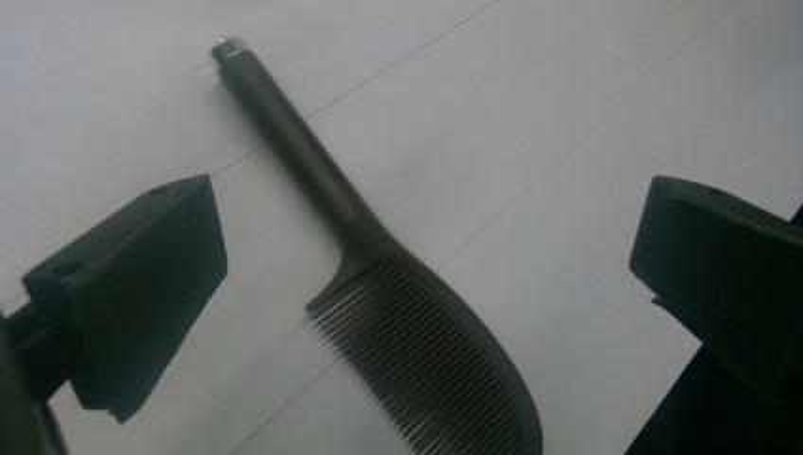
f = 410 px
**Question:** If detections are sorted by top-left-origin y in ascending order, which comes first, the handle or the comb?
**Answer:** the handle

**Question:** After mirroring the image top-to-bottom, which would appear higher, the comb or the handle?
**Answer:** the comb

